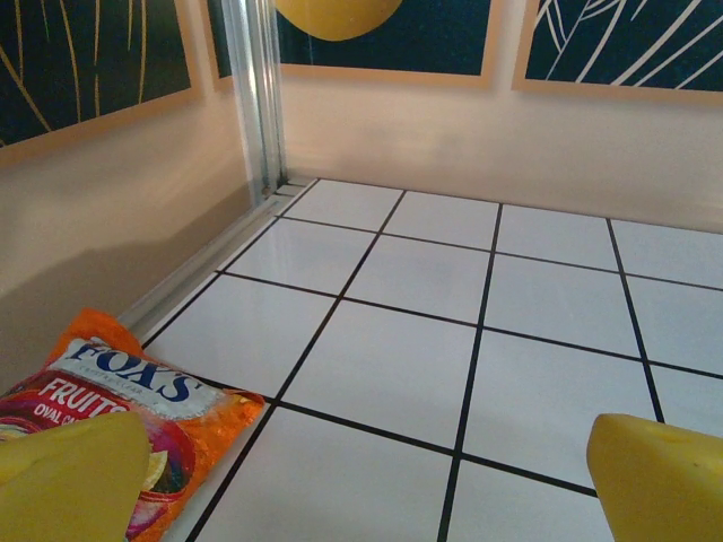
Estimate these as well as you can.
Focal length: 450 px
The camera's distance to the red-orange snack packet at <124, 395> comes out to 8.0 in.
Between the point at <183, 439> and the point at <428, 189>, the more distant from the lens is the point at <428, 189>.
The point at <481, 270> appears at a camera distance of 13.8 in.
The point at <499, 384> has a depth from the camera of 10.0 in.
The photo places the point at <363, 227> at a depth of 16.2 in.
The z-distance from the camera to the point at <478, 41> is 16.4 in.
